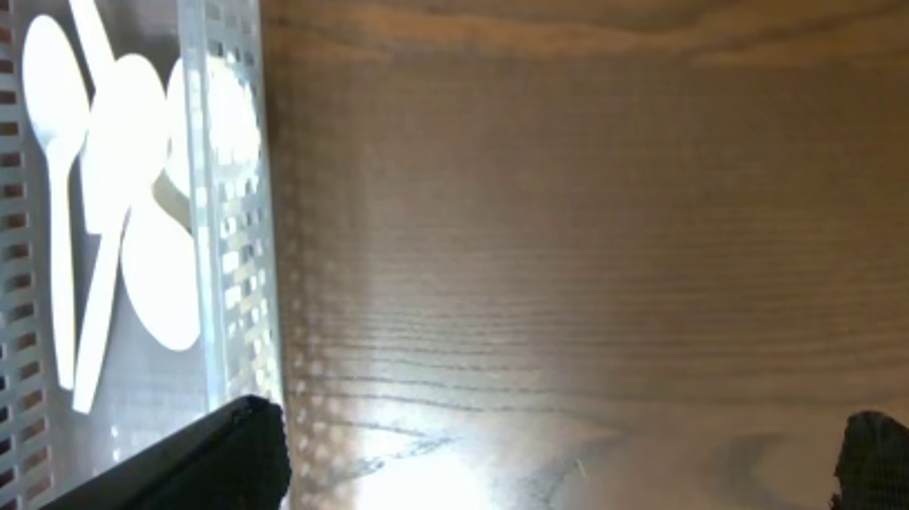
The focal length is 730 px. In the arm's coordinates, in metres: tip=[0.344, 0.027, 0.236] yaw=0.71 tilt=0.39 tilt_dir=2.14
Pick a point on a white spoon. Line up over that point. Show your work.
White spoon: at (125, 152)
Where the gripper would land: (527, 247)
Error right in the image ≈ -0.178 m
Error up in the image ≈ 0.042 m
Image right, in the arm's axes = (cos(yaw), sin(yaw)) = (cos(0.71), sin(0.71)) = (0.758, 0.652)
Image up, in the arm's axes = (-sin(yaw), cos(yaw)) = (-0.652, 0.758)
Move = error right · image right + error up · image up = -0.178 · (0.758, 0.652) + 0.042 · (-0.652, 0.758) = (-0.162, -0.084) m
Goal = tip + move = (0.344, 0.027) + (-0.162, -0.084) = (0.182, -0.057) m
Length of the move = √((-0.162)² + (-0.084)²) = 0.182 m
Already lined up (within 0.02 m)? 0.182 ≥ 0.02, so no
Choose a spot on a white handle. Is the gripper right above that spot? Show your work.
White handle: at (105, 268)
Where the gripper would land: (527, 247)
Error right in the image ≈ -0.191 m
Error up in the image ≈ -0.010 m
Image right, in the arm's axes = (cos(yaw), sin(yaw)) = (cos(0.71), sin(0.71)) = (0.758, 0.652)
Image up, in the arm's axes = (-sin(yaw), cos(yaw)) = (-0.652, 0.758)
Move = error right · image right + error up · image up = -0.191 · (0.758, 0.652) + (-0.010) · (-0.652, 0.758) = (-0.138, -0.132) m
Goal = tip + move = (0.344, 0.027) + (-0.138, -0.132) = (0.206, -0.105) m
Length of the move = √((-0.138)² + (-0.132)²) = 0.191 m
Lined up (within 0.02 m)? 0.191 ≥ 0.02, so no
